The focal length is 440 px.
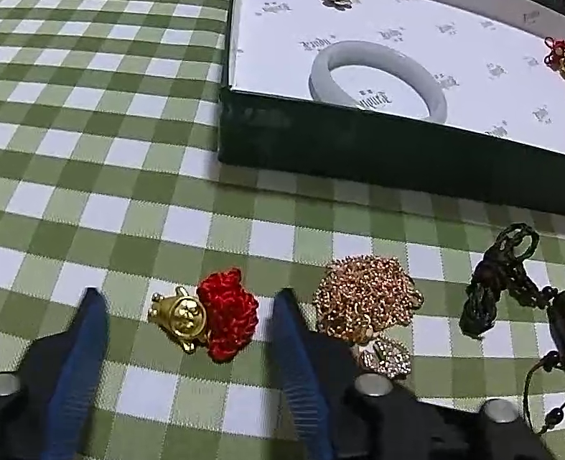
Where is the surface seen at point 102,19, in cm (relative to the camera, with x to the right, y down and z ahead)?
(-9.5, -11.5, 20.8)

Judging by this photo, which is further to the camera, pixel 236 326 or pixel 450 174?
pixel 450 174

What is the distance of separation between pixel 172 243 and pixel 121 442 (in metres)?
0.07

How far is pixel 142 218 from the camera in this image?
14.3 centimetres

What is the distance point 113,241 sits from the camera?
0.445 ft

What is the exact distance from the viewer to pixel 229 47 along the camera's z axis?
0.15 meters

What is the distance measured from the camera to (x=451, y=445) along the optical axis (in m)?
0.07

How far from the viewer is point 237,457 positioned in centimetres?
10.7

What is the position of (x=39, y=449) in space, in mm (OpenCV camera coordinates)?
(-38, 38, 60)

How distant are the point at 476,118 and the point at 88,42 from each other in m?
0.21

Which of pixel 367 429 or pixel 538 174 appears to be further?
pixel 538 174

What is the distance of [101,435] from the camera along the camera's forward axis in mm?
102

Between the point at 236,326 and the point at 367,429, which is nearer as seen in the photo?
the point at 367,429

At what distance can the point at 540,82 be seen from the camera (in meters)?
0.26

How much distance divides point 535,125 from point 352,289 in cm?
17.5

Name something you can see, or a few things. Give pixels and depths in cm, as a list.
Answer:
- charm (209, 314): 11.9 cm
- dark green tray (441, 164): 16.1 cm

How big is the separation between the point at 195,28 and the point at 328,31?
0.08 m

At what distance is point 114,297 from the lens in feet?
0.41
